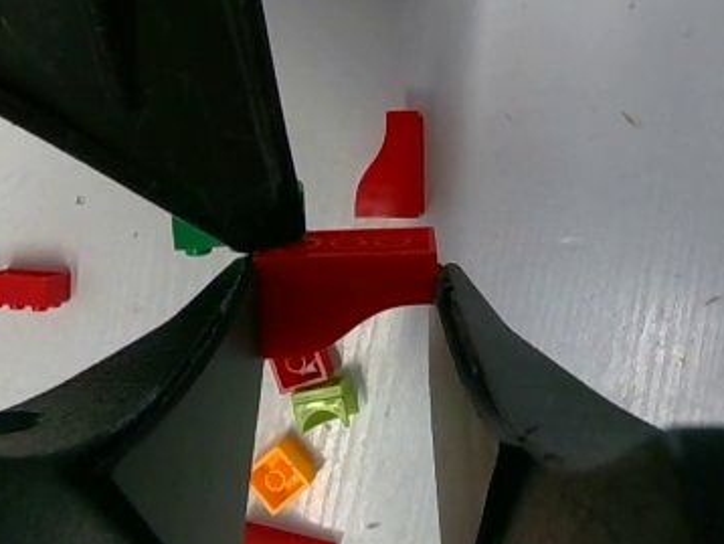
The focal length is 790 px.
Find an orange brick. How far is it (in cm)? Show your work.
Pixel: (286, 470)
Endpoints: (259, 494), (306, 453)
Size in pixels = √((306 - 259)² + (494 - 453)²) = 62 px
Real size ≈ 1.9 cm
Depth = focal length × real size / size in pixels = 790 × 1.9 / 62 = 24.2 cm
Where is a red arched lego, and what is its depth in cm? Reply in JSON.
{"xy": [330, 280], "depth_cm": 13.7}
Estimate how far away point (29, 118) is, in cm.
11.5
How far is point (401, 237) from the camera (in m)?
0.142
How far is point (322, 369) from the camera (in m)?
0.242
